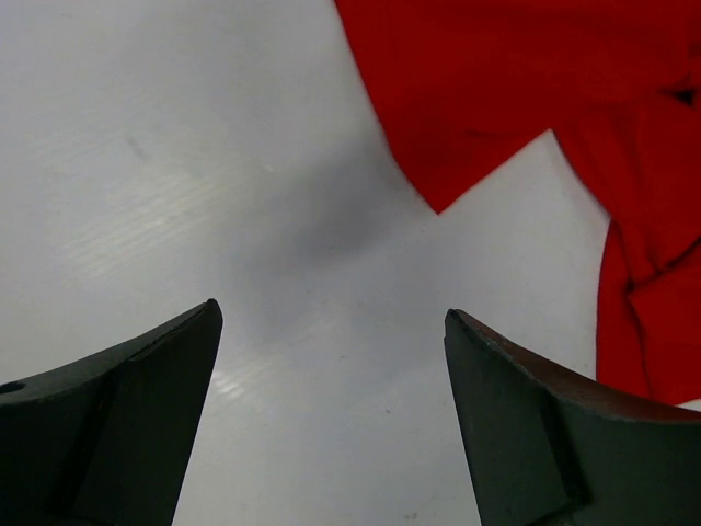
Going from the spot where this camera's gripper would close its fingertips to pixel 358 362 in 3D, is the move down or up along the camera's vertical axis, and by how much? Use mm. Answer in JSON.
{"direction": "down", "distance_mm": 44}

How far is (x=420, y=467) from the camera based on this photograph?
0.968ft

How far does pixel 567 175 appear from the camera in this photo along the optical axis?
28.1cm

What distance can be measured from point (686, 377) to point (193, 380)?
35.8 centimetres

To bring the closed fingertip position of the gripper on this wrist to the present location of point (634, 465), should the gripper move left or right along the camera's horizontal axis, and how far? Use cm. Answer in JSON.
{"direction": "right", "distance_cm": 4.1}

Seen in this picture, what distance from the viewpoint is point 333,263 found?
261mm

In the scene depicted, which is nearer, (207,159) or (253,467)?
(207,159)

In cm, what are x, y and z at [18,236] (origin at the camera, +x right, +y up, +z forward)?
(-17.7, 1.6, 22.7)

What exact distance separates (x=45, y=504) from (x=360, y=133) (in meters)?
0.224

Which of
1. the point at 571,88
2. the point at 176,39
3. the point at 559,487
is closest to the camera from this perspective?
the point at 559,487

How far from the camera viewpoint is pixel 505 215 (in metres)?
0.277

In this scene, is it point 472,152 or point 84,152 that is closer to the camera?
point 84,152

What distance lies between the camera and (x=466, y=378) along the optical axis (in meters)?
0.124

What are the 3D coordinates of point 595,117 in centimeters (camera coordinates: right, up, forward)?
(15.6, 9.4, 26.9)

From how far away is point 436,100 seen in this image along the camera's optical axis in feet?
0.821

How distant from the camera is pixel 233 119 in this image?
0.238 m

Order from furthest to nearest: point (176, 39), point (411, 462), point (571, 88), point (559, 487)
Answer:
point (411, 462) > point (571, 88) > point (176, 39) > point (559, 487)

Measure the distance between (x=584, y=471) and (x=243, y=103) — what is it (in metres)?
0.232

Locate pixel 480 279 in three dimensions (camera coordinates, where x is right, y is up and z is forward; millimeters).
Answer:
(86, -9, 281)

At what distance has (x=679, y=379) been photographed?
0.317 meters

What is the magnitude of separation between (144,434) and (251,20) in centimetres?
21.9

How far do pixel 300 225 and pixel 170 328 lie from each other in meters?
0.144

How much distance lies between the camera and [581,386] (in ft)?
0.271

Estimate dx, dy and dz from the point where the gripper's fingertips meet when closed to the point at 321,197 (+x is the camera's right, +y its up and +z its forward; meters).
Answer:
(-0.010, 0.058, 0.104)

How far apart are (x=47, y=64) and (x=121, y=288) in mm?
121

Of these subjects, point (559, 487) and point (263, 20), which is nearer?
point (559, 487)

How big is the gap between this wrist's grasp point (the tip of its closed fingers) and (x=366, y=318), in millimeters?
124
